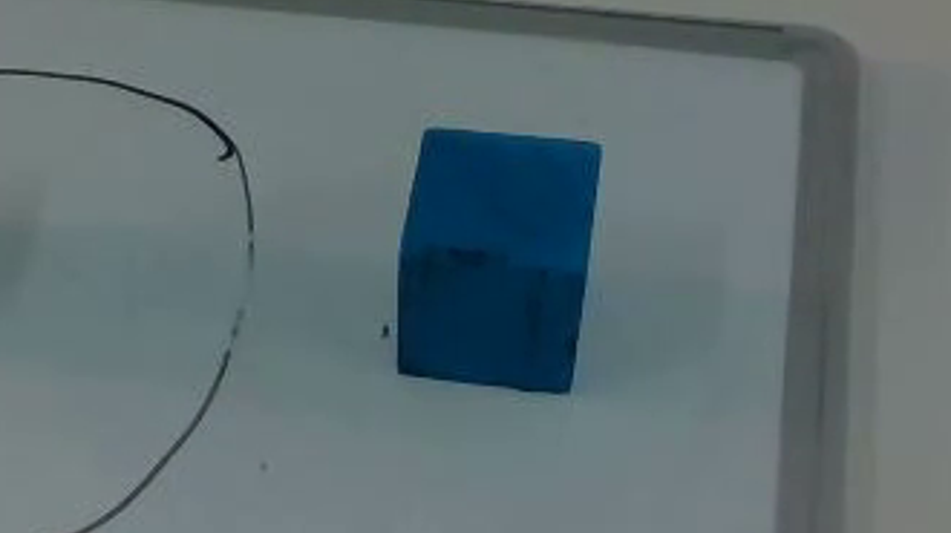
[request] Measure the width of the blue cube at column 505, row 203 from the image. Measure in m.
[reply] 0.047 metres
[request] What's the physical length of the blue cube at column 505, row 203, in m?
[reply] 0.067 metres
